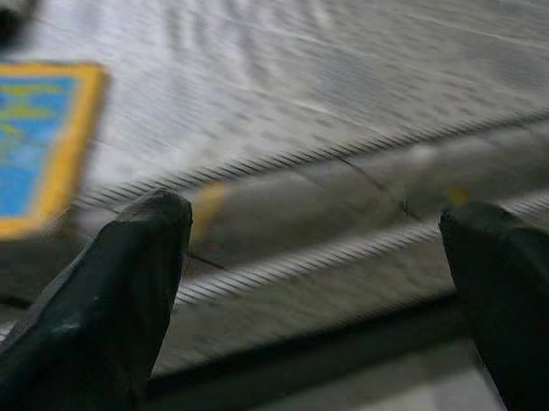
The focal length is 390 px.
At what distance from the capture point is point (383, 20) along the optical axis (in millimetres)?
370

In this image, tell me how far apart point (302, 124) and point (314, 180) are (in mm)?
48

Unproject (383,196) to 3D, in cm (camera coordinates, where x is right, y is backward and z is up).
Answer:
(7.2, -25.8, 0.6)

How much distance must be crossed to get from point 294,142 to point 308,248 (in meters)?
0.070

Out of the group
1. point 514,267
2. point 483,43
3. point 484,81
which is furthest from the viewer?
point 483,43

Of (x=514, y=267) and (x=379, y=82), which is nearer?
(x=514, y=267)

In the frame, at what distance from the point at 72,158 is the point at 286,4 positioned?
0.271 metres

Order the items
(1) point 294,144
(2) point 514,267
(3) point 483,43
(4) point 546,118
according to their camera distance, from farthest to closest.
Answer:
(3) point 483,43, (4) point 546,118, (1) point 294,144, (2) point 514,267

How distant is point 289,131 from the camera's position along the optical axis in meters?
0.262

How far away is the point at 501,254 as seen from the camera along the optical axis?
0.072 m

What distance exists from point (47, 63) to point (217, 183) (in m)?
0.172

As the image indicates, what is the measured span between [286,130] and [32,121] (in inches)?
6.35

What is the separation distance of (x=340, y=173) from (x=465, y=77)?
0.152 metres

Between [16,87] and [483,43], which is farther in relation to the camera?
[483,43]

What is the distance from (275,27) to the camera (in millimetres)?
358

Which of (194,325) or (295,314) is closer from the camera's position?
(194,325)

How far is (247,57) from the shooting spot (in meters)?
0.322

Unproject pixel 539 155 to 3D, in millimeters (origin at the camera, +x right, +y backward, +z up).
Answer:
(192, -276, 36)

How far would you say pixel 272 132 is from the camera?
0.857 ft

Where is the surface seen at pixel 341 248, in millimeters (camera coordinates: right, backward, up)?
(46, -268, -30)

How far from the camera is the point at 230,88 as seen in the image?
0.962 feet

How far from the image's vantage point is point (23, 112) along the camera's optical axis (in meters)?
0.253

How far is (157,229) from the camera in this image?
0.252 ft
